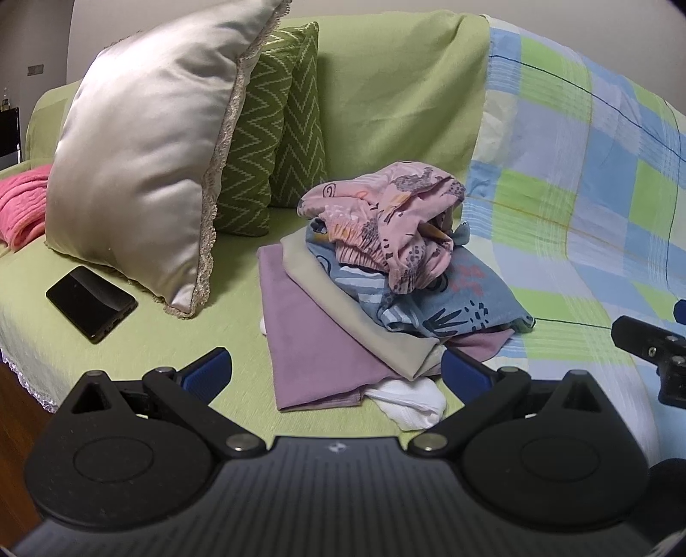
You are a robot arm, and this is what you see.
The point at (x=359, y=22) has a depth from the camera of 513mm.
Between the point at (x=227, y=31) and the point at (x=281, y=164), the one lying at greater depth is the point at (x=281, y=164).
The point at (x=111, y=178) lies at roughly 283mm from the camera.
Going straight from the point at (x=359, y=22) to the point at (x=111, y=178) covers 566mm.
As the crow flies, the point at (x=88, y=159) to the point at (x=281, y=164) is 358mm.
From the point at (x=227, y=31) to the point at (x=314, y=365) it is 397mm.
